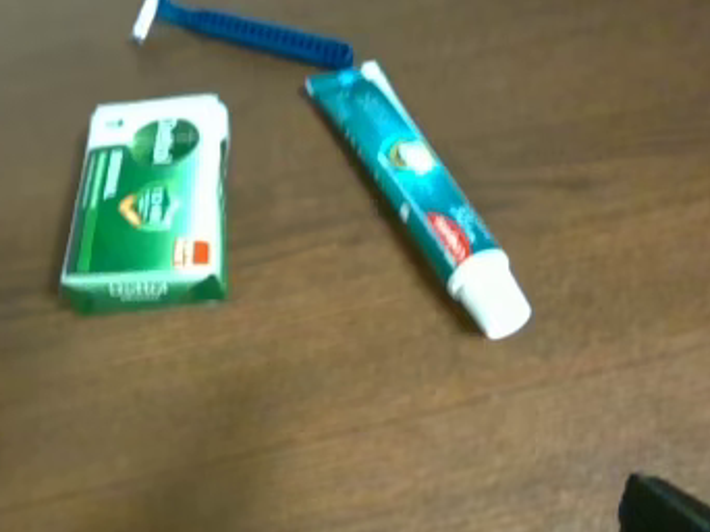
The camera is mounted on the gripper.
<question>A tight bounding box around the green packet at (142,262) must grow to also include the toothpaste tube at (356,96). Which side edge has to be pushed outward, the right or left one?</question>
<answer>right</answer>
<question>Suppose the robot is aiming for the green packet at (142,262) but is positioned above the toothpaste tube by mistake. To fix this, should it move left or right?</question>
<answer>left</answer>
